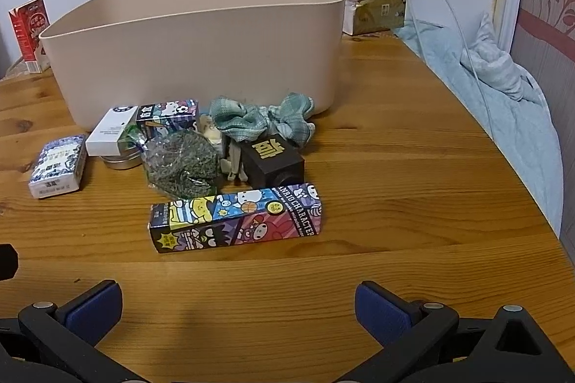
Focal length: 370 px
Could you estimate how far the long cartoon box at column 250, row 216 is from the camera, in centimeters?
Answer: 23.0 centimeters, roughly.
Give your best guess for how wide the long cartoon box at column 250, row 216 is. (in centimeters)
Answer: About 3.4 centimeters across.
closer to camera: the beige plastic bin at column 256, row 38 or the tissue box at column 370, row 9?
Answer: The beige plastic bin sits closer.
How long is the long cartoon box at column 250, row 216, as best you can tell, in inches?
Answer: I'd say 4.4 inches.
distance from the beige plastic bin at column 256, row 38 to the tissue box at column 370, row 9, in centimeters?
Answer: My estimate is 34.7 centimeters.
